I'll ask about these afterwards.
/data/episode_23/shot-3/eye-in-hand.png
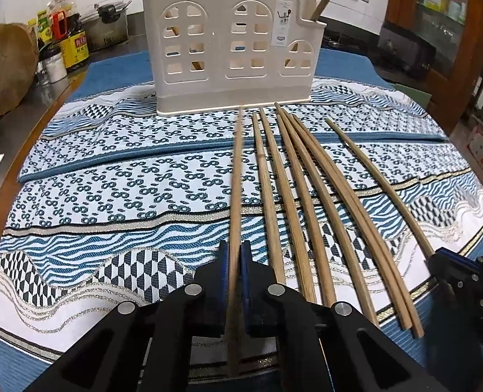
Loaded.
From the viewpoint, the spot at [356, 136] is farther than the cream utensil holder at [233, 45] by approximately 1.8 in.
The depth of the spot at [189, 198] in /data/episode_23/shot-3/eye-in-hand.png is 6.0 in.
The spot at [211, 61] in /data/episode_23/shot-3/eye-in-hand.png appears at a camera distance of 7.0 in.
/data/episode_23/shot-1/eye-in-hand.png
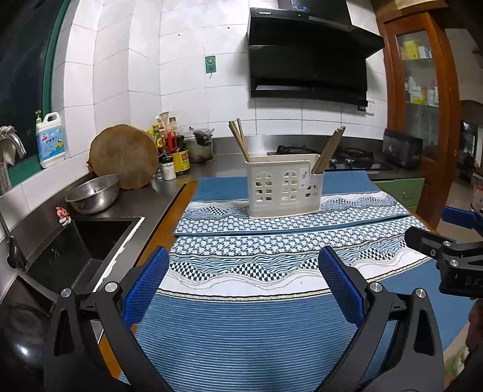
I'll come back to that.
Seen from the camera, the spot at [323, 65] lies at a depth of 37.5 in.
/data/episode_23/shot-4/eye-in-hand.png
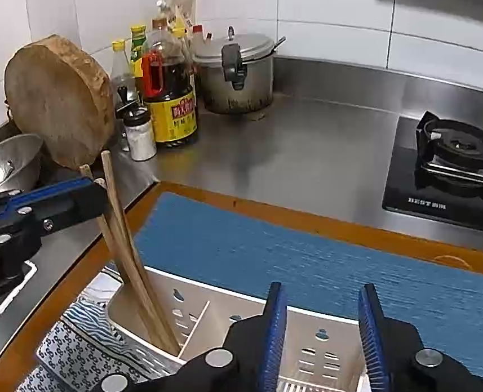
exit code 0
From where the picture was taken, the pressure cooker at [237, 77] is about 28.2 in away.
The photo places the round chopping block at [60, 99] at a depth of 25.5 in.
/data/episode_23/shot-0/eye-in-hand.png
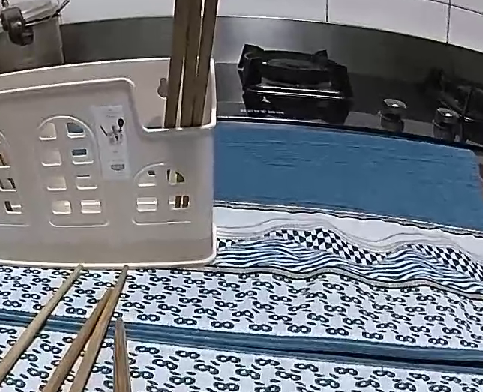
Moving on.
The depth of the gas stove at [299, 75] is 33.9 in.
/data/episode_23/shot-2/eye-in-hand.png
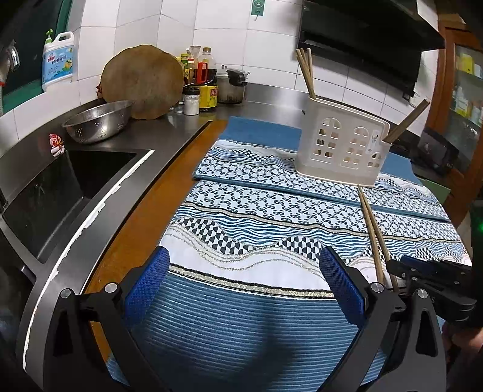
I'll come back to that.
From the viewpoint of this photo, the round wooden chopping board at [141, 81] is 20.5 in away.
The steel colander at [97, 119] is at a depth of 15.4 in.
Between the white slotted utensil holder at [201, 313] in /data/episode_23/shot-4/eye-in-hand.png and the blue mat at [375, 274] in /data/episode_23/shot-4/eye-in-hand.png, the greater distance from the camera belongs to the blue mat.
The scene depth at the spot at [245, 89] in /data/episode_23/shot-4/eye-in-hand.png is 33.7 in.
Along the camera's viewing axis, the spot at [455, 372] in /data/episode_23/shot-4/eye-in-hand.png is 2.5 in out.
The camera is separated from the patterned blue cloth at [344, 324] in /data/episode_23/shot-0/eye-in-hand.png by 11.5 in.
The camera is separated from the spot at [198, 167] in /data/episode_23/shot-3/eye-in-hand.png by 6.7 in.
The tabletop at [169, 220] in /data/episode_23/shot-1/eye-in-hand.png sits 19.2 in from the camera.
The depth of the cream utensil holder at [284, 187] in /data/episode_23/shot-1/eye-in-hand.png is 16.8 in.
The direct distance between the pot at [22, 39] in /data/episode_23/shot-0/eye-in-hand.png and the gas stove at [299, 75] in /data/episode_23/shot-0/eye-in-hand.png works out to 20.5 in.
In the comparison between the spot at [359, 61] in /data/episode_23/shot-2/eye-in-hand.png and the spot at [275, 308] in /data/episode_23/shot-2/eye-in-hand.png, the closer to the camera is the spot at [275, 308] in /data/episode_23/shot-2/eye-in-hand.png.
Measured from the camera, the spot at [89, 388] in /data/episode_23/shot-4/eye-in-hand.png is 12.8 in away.
